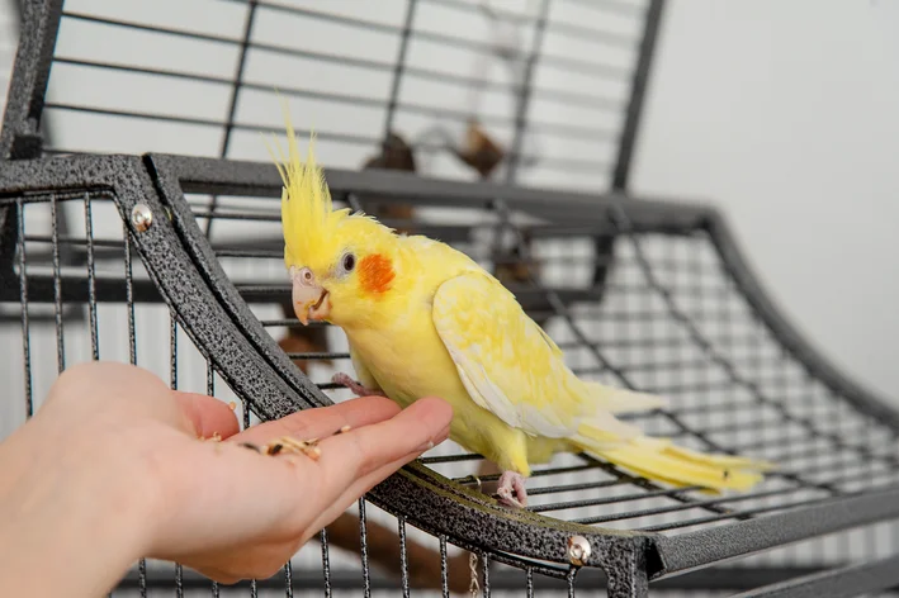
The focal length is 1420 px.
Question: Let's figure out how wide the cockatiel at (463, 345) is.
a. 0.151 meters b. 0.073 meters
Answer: b

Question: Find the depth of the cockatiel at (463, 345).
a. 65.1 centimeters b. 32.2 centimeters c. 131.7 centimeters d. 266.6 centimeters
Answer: a

